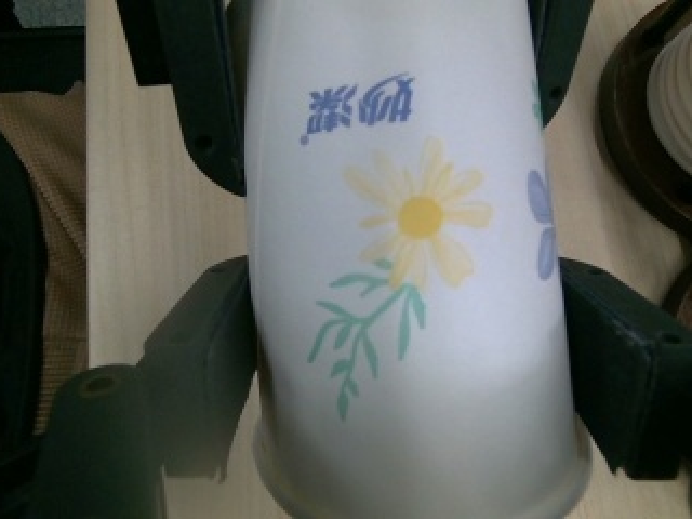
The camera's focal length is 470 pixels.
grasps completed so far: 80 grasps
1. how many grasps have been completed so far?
80 grasps have been completed so far.
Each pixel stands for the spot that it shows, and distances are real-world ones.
2. Distance, point x=481, y=180 to point x=135, y=225?
Taking depth into account, point x=481, y=180 and point x=135, y=225 are 14.2 cm apart.
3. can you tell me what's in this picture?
a dark gripper is around a white paper cup-like object printed with a yellow flower, green leaves and blue characters, above a light wooden surface with some dark round items off to the right.
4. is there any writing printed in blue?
yes, there is
5. Seen from the camera, which is farther off, point x=70, y=104 or point x=273, y=429?
Between point x=273, y=429 and point x=70, y=104, the one that lies farther from the camera is point x=70, y=104.
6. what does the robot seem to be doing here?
it looks like it's gripping or about to grip a white, flower-printed object.
7. How far from point x=273, y=429 is the point at x=409, y=271?
The straight-line distance between the point at x=409, y=271 and point x=273, y=429 is 3.4 cm.
